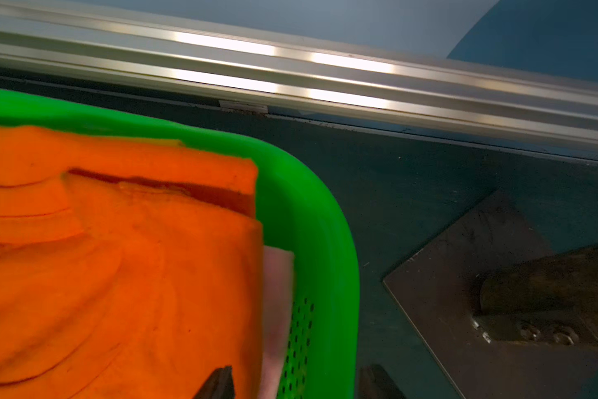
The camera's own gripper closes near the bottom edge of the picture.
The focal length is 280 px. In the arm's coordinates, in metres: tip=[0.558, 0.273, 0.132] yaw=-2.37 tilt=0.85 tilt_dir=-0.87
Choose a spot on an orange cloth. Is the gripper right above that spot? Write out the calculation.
Orange cloth: pixel (66, 294)
Going straight down, the gripper lands at: (284, 375)
Error right in the picture: about -0.120 m
Error up in the picture: about 0.039 m
Picture right, in the arm's axes = (cos(yaw), sin(yaw)) = (cos(-2.37), sin(-2.37)) = (-0.717, -0.697)
Picture up, in the arm's axes = (-sin(yaw), cos(yaw)) = (0.697, -0.717)
Move = error right * picture right + error up * picture up = -0.120 * (-0.717, -0.697) + 0.039 * (0.697, -0.717) = (0.113, 0.056) m
Goal = tip + move = (0.558, 0.273) + (0.113, 0.056) = (0.671, 0.329) m
Length of the move = sqrt(0.113^2 + 0.056^2) = 0.126 m
Lined up (within 0.02 m)? 0.126 >= 0.02, so no
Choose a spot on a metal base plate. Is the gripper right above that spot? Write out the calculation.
Metal base plate: pixel (494, 317)
Going straight down, the gripper lands at: (284, 375)
Error right in the picture: about 0.150 m
Error up in the picture: about 0.038 m
Picture right, in the arm's axes = (cos(yaw), sin(yaw)) = (cos(-2.37), sin(-2.37)) = (-0.717, -0.697)
Picture up, in the arm's axes = (-sin(yaw), cos(yaw)) = (0.697, -0.717)
Move = error right * picture right + error up * picture up = 0.150 * (-0.717, -0.697) + 0.038 * (0.697, -0.717) = (-0.081, -0.132) m
Goal = tip + move = (0.558, 0.273) + (-0.081, -0.132) = (0.477, 0.141) m
Length of the move = sqrt((-0.081)^2 + (-0.132)^2) = 0.155 m
Lined up (within 0.02 m)? 0.155 >= 0.02, so no
